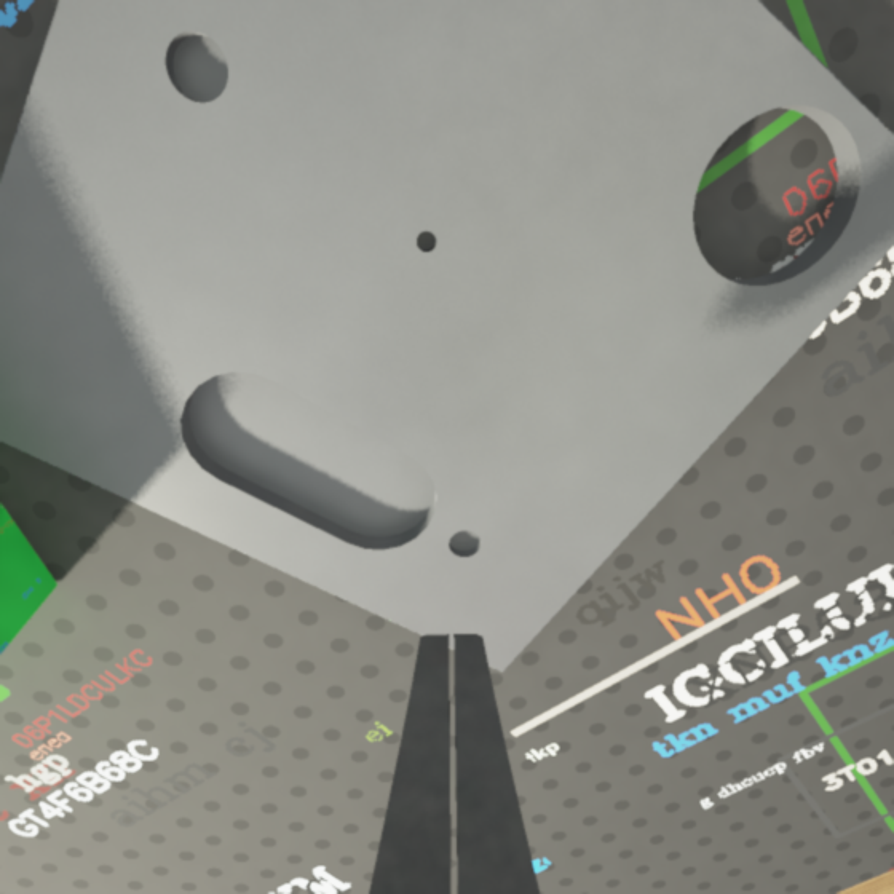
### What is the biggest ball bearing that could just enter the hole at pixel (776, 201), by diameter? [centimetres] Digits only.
3.9

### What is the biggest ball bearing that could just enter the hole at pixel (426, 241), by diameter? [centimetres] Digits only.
0.5

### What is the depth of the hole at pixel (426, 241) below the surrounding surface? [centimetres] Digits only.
0.5

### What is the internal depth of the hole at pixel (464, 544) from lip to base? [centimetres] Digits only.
0.3

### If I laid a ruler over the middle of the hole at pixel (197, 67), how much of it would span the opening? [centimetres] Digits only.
1.3

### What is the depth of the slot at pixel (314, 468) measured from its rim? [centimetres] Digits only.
0.7

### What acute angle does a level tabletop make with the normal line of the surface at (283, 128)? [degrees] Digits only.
90

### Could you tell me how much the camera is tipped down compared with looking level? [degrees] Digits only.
64

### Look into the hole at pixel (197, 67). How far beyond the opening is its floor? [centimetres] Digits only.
0.4

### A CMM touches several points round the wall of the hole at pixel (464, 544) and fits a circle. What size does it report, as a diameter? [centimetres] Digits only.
1.0

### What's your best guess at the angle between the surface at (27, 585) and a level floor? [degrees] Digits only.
90

